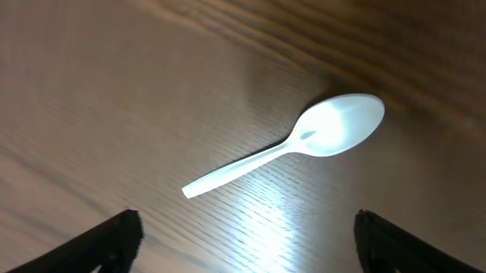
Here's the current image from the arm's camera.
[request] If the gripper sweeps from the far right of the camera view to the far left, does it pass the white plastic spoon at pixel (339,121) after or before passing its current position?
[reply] before
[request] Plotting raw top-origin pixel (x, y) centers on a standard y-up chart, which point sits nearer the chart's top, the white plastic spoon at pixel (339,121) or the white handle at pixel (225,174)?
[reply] the white handle
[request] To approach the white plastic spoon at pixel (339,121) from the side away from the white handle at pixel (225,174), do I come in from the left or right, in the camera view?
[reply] right
